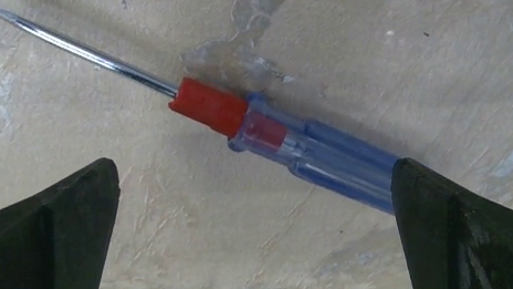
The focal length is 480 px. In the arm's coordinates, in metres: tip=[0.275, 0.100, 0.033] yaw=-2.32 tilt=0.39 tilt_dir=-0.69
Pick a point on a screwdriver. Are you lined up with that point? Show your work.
Screwdriver: at (324, 155)
Going straight down, the gripper lands at: (255, 149)
Error right in the image ≈ 0.023 m
Error up in the image ≈ -0.003 m
Image right, in the arm's axes = (cos(yaw), sin(yaw)) = (cos(-2.32), sin(-2.32)) = (-0.681, -0.732)
Image up, in the arm's axes = (-sin(yaw), cos(yaw)) = (0.732, -0.681)
Move = error right · image right + error up · image up = 0.023 · (-0.681, -0.732) + (-0.003) · (0.732, -0.681) = (-0.018, -0.015) m
New position = tip + move = (0.275, 0.100) + (-0.018, -0.015) = (0.257, 0.085) m
Distance to move = √((-0.018)² + (-0.015)²) = 0.023 m
Lined up (within 0.02 m)? 0.023 ≥ 0.02, so no
